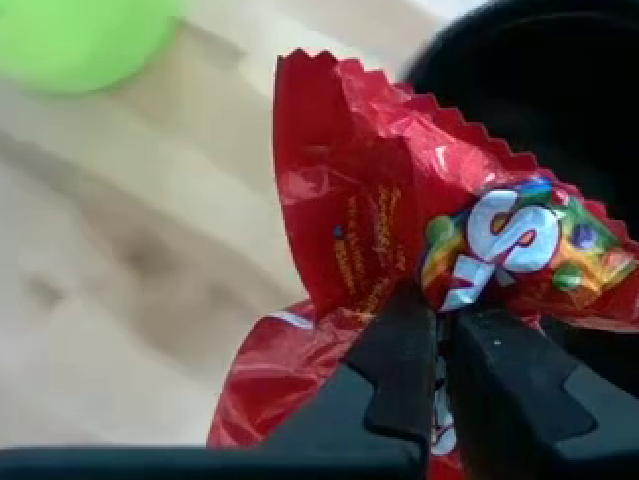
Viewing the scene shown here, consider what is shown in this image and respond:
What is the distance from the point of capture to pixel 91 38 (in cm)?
28.2

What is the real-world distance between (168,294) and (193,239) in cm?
2.8

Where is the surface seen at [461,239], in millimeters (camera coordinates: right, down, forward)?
(22, 0, 95)

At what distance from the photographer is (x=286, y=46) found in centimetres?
33.2

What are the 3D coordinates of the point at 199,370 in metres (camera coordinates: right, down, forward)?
(-0.054, 0.059, 0.303)

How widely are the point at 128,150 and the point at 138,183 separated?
0.060 ft

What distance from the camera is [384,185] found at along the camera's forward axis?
0.11 meters

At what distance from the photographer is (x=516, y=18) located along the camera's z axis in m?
0.21

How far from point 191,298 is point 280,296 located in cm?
4.1

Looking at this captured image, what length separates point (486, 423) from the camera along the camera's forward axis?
2.98 inches

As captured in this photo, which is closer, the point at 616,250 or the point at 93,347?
the point at 616,250

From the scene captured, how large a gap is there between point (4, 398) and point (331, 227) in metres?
0.25

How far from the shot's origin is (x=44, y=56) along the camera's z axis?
278mm

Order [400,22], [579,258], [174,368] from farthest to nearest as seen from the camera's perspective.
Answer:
[400,22] > [174,368] > [579,258]

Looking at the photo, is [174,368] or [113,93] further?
[113,93]

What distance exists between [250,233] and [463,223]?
0.23 metres

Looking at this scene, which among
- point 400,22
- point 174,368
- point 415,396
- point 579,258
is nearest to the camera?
point 415,396

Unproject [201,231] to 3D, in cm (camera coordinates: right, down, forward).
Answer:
(-5.5, -0.5, 31.6)

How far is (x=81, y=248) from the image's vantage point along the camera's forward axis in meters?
0.32

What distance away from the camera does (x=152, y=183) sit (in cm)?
32.2

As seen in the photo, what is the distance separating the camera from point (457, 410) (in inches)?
3.60

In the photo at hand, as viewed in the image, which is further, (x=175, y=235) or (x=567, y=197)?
(x=175, y=235)
